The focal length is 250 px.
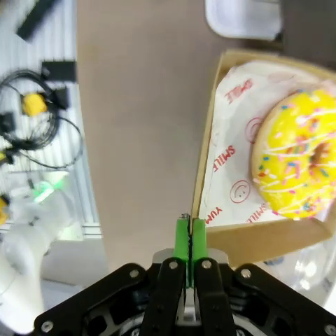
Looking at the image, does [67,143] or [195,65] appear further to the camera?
[67,143]

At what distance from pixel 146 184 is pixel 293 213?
40.5 cm

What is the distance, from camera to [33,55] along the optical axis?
0.575 m

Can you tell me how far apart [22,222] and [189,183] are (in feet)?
1.366

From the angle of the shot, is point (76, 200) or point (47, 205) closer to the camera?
point (47, 205)

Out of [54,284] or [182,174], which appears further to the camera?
[54,284]

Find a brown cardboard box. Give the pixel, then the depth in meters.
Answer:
(233, 241), 0.174 meters

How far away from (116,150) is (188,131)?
15.2 cm

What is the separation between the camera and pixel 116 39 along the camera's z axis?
43.6 centimetres

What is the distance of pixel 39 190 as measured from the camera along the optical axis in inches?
25.92

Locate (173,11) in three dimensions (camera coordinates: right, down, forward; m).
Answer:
(0.007, -0.296, 0.413)

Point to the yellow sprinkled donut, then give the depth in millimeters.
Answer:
[305,154], 137 millimeters

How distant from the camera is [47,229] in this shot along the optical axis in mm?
582

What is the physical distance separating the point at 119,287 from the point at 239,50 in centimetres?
46.5

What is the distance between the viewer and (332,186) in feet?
0.497

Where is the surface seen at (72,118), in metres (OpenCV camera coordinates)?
(-0.255, -0.132, 0.635)

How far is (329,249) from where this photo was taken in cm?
41.9

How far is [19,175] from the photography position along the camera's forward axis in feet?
2.239

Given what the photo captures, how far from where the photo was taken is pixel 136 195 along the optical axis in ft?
1.802
